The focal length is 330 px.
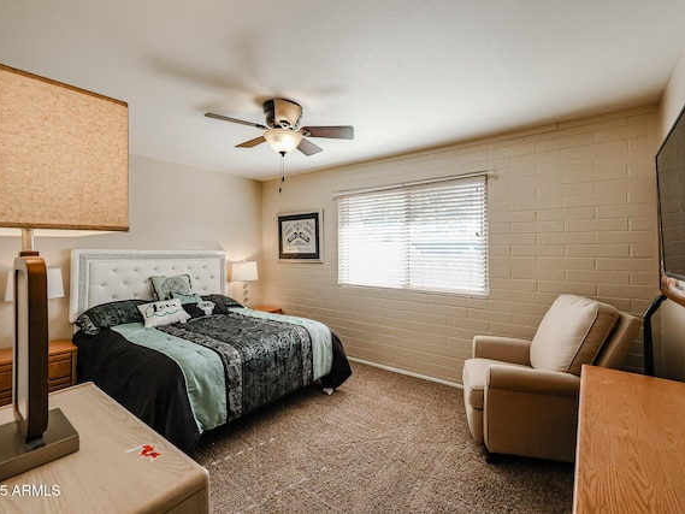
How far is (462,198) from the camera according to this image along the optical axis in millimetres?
3171

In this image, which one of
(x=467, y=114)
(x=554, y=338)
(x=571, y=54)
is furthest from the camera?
(x=467, y=114)

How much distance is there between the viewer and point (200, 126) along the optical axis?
2930 mm

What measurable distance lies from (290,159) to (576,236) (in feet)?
9.68

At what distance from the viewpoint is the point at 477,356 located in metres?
2.63

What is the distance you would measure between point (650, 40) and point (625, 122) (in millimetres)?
931

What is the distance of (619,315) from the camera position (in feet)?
6.39

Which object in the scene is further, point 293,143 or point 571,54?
point 293,143

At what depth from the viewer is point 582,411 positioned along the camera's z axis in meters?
1.23

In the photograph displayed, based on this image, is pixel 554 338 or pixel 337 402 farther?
pixel 337 402

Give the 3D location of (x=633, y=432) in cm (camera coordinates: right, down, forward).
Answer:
(98, 59, 106)

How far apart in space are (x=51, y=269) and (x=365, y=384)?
303cm

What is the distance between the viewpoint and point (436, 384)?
3272 mm

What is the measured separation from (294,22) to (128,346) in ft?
8.13

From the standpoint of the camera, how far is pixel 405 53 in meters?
1.81

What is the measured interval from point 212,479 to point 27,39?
2555mm

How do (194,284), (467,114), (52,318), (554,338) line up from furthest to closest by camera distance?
(194,284), (52,318), (467,114), (554,338)

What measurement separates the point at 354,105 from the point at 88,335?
120 inches

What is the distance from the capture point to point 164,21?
5.23 feet

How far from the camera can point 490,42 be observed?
171cm

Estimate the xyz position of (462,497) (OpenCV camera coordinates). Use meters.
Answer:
(0.66, 1.32, 1.78)

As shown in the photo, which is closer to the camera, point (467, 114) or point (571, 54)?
point (571, 54)

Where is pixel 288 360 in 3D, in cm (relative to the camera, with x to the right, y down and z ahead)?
(-45, 87, 279)
